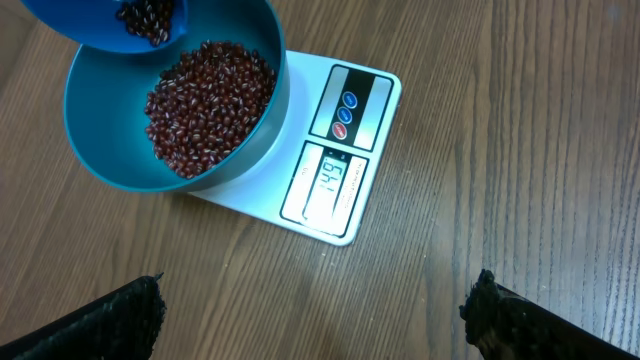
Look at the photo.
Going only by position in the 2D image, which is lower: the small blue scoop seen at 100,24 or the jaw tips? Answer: the jaw tips
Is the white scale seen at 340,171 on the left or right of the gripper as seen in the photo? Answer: right
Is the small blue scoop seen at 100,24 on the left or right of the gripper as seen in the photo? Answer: left
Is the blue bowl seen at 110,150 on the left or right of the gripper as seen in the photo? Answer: left
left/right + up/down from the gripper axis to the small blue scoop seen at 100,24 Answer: left by 163 mm, up by 72 mm
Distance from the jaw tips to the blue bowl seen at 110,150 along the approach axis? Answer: approx. 156 mm
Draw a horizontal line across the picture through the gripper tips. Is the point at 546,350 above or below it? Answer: below
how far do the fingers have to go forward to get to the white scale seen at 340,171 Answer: approx. 171 mm
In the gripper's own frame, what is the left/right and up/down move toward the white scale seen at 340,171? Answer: right by 16 mm, down by 38 mm
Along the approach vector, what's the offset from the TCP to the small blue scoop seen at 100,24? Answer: approx. 194 mm
